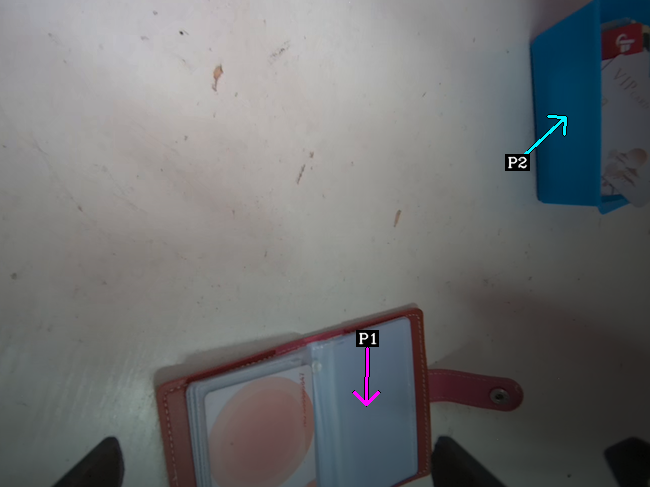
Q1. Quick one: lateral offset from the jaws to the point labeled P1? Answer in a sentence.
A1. To line the gripper up with the point labeled P1, it needs to move 5.2 centimetres right.

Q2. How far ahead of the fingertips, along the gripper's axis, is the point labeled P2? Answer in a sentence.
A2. Ignoring sideways offset, the point labeled P2 is ahead of the fingertips along the tool axis by 18.6 centimetres.

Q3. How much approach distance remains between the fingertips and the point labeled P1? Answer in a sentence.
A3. The forward distance from the fingertips along the approach axis to the point labeled P1 is 7.7 centimetres.

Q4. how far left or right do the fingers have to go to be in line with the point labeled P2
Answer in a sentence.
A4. To line the gripper up with the point labeled P2, it needs to move 20.0 centimetres right.

